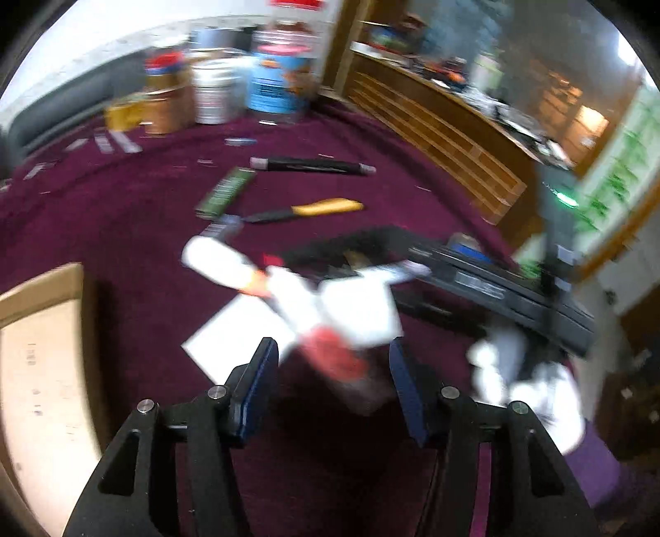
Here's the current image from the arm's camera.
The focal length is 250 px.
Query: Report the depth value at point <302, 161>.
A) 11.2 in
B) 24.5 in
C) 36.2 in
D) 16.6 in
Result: A
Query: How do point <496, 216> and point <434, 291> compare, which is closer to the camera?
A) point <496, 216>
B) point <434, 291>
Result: B
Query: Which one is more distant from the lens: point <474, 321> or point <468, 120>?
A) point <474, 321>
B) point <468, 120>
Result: B
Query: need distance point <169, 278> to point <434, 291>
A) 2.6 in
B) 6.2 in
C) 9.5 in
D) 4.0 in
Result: C
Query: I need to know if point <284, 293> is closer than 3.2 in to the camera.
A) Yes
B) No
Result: B
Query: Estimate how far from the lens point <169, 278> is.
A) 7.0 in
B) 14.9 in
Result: A
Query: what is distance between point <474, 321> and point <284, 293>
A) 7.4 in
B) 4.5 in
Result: A
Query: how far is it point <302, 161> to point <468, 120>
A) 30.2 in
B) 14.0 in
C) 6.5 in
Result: A
